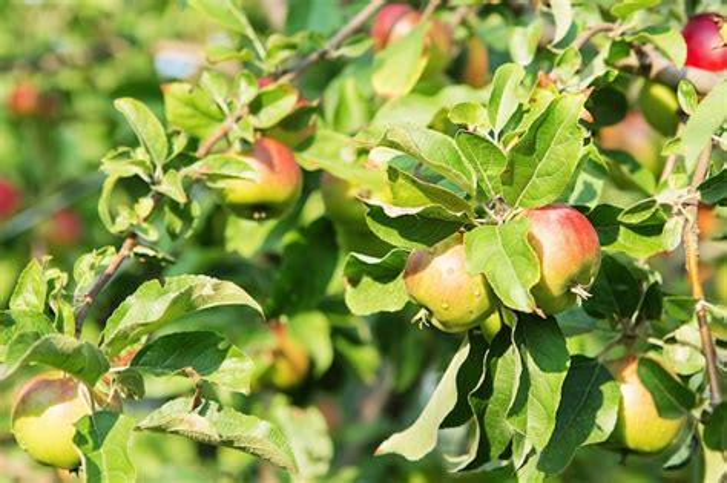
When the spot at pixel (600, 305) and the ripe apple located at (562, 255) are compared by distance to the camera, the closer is the ripe apple located at (562, 255).
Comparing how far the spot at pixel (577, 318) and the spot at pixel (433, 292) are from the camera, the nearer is the spot at pixel (433, 292).
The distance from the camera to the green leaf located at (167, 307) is 114.6 cm.
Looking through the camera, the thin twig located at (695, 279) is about 120.6 cm away.
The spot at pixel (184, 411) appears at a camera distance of 115.6 cm.
